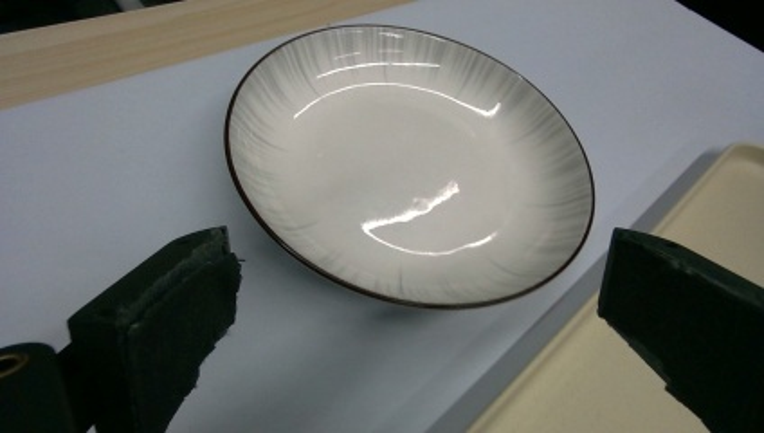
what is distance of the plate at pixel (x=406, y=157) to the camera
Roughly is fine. 23 cm
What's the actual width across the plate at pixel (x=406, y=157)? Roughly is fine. 18 cm
